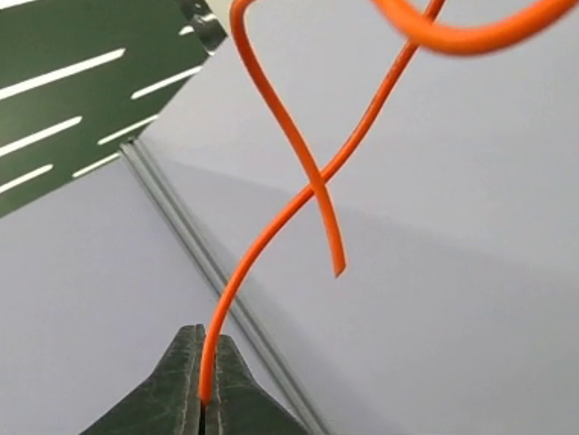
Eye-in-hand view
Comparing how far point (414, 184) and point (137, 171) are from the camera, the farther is point (137, 171).
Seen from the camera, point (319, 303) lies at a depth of 885 millimeters.
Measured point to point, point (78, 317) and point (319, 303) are 355 millimeters apart.
